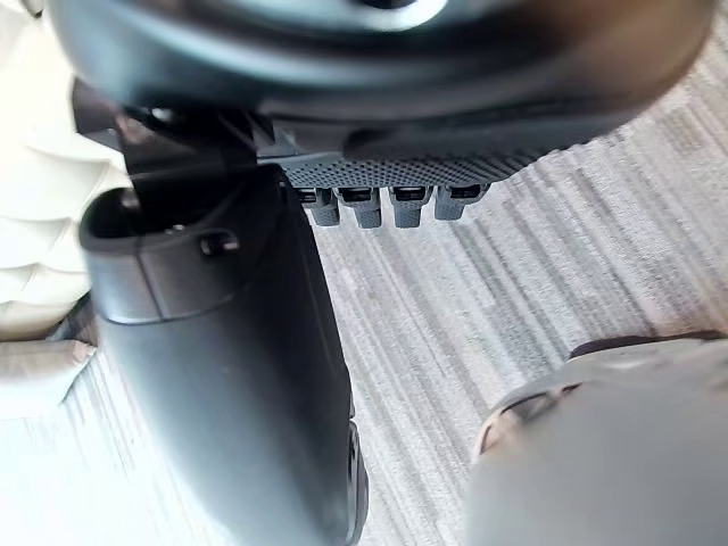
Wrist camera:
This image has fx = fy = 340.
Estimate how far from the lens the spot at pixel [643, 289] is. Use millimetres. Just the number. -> 484
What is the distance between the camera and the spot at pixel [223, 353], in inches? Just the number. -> 1.9
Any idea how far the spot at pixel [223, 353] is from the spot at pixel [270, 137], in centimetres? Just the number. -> 3.6
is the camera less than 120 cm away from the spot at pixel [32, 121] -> yes
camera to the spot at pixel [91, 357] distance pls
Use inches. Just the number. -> 45.3
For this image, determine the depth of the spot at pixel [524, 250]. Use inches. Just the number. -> 21.6
